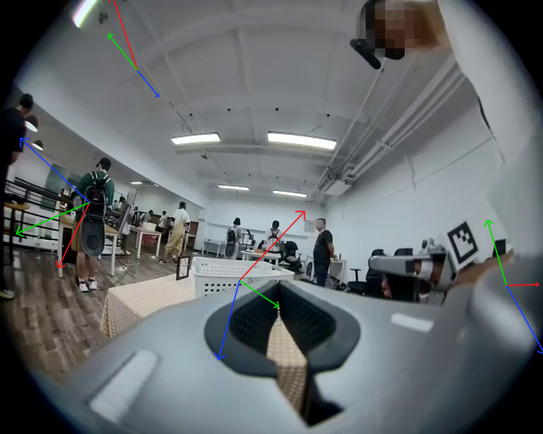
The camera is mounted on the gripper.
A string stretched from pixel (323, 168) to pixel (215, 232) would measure 4.8m.
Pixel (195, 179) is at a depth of 4.5m.
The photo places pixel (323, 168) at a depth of 3.5m.
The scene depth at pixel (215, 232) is 5.2m.
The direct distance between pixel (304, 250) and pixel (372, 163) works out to 4.0m.
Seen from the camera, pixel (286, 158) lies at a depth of 3.1m.
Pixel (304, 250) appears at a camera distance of 5.1m.
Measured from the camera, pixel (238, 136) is 2.9m away.
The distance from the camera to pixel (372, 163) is 2.0m.
